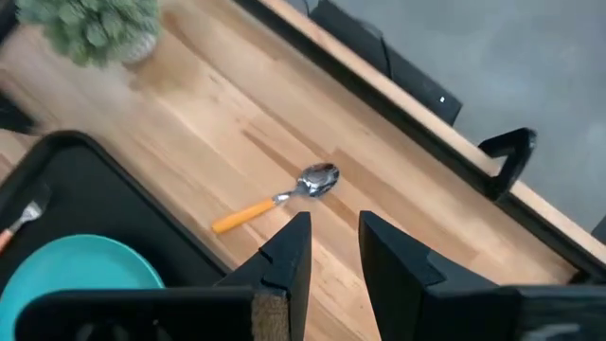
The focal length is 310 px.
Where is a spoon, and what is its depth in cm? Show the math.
Location: (318, 178)
Edges: (239, 225), (336, 169)
Size in pixels = √((336 − 239)² + (225 − 169)²) = 112 px
True size ≈ 15.4 cm
Depth = focal length × true size ÷ size in pixels = 310 × 15.4 ÷ 112 = 42.6 cm
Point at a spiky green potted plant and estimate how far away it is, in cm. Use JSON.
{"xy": [99, 31], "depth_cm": 35.4}
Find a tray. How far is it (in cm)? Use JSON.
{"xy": [101, 205], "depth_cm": 44.5}
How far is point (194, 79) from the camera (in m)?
0.449
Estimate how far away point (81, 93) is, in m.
0.467
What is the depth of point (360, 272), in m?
0.403
